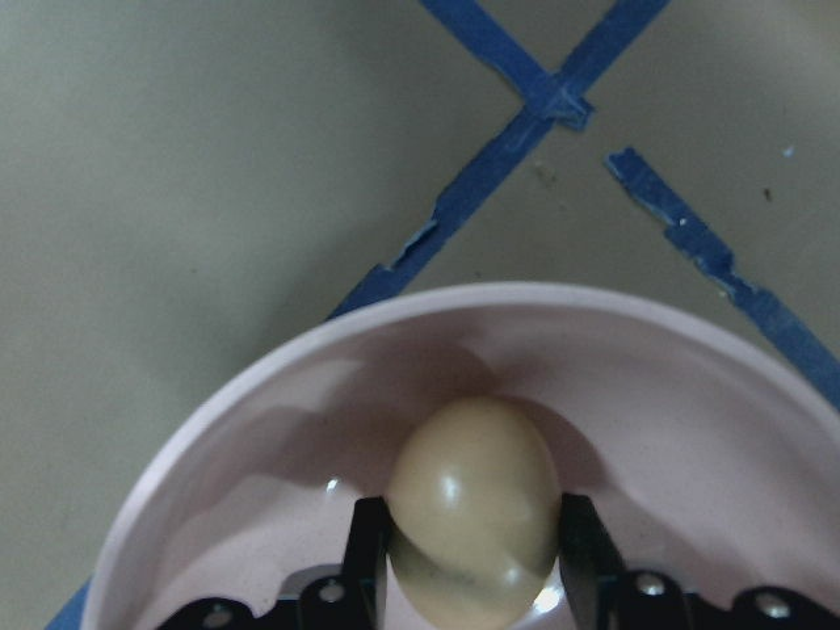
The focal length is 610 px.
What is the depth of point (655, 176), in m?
0.178
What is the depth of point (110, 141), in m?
0.177
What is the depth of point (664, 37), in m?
0.173
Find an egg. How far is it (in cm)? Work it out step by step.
Position in the image: (474, 491)
Edges: (391, 513), (558, 513)
Span in pixels = 558 - 391 = 167 px
Real span ≈ 4.0 cm
Distance = focal length * real span / span in pixels = 610 * 4.0 / 167 = 14.6 cm
